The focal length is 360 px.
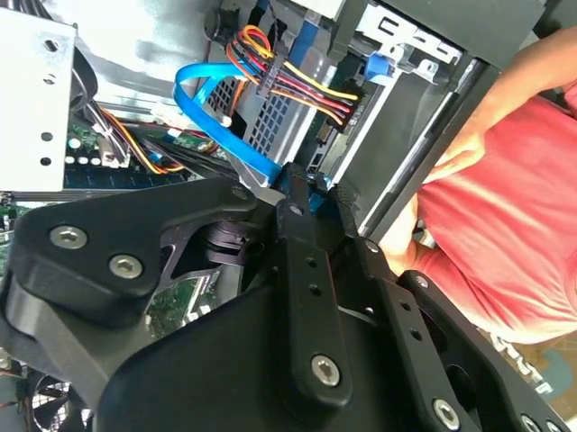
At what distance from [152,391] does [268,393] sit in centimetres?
1.9

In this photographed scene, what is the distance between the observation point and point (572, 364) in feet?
8.436

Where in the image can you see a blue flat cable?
(233, 143)

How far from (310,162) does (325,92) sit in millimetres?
46

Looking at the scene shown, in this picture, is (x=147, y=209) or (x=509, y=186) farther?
(x=509, y=186)

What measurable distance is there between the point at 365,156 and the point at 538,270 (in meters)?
0.539

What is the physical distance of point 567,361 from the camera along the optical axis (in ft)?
8.491

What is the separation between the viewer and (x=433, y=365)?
7.4cm

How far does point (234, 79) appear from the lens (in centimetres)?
24.6

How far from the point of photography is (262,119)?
0.755 ft

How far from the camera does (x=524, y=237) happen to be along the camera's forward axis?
2.100 ft

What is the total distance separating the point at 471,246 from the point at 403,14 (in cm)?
67.0

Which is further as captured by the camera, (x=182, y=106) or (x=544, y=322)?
(x=544, y=322)

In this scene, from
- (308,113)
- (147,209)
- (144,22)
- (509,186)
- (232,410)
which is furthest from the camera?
(509,186)

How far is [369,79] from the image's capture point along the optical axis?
18.2cm

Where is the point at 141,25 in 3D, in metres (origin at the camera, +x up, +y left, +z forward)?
(0.137, 0.106, 0.257)

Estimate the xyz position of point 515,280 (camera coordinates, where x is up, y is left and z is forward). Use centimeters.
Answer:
(-12.4, -42.9, 66.6)

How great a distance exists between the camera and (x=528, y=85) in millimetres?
554
